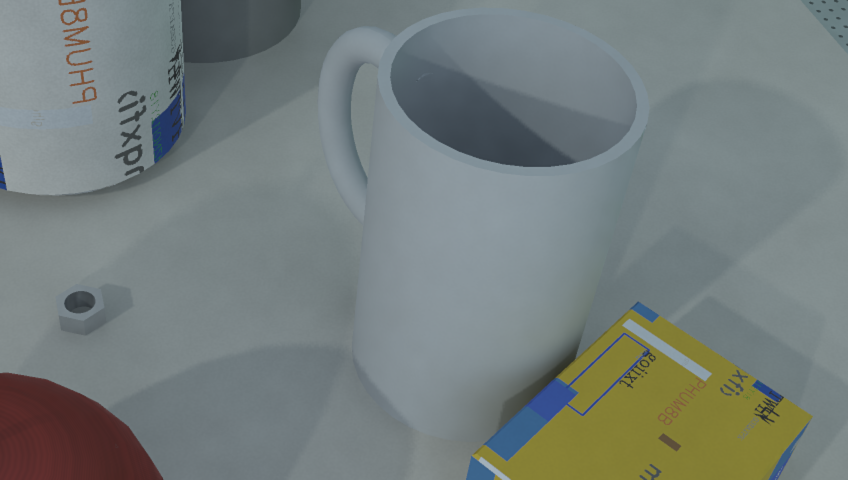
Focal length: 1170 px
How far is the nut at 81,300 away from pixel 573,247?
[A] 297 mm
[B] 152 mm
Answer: [B] 152 mm
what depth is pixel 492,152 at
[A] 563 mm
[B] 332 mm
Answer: [B] 332 mm
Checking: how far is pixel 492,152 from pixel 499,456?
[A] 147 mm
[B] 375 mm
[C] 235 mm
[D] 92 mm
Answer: [D] 92 mm
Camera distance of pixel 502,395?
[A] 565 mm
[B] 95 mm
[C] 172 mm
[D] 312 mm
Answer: [D] 312 mm
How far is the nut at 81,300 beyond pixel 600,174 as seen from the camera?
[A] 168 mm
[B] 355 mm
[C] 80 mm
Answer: [C] 80 mm
